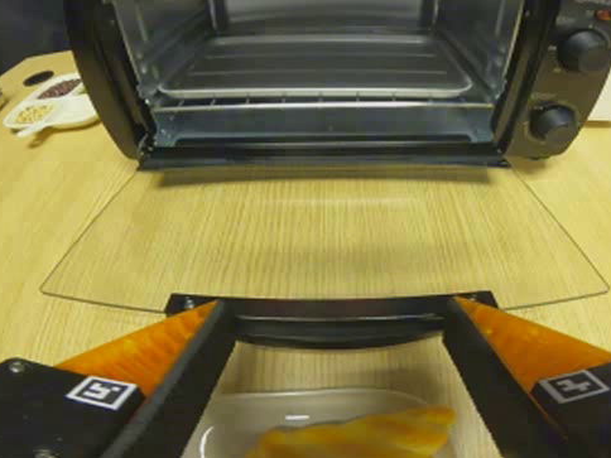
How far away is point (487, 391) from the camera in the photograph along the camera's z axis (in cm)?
10.0

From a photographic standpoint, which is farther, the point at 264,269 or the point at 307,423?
the point at 264,269

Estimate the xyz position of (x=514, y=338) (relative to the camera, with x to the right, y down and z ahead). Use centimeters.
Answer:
(6.2, 4.1, 11.1)

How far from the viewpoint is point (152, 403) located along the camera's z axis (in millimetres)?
86

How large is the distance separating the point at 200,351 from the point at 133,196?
0.23 meters

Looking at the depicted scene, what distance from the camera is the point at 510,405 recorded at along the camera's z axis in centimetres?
8.2

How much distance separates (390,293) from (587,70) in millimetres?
213

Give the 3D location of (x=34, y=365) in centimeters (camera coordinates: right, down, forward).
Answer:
(-7.0, 4.4, 8.5)

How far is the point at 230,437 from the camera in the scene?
180 mm

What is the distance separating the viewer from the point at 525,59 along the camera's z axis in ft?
0.73

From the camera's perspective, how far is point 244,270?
263 millimetres

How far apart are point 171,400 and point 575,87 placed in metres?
0.31

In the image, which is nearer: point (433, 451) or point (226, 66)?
point (433, 451)

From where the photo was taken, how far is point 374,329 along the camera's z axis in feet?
0.62

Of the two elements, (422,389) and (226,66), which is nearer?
(422,389)

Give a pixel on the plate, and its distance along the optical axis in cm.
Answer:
[225, 442], 17.8 cm

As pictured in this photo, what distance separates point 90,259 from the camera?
0.27 meters

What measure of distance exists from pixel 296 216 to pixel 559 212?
0.689 feet
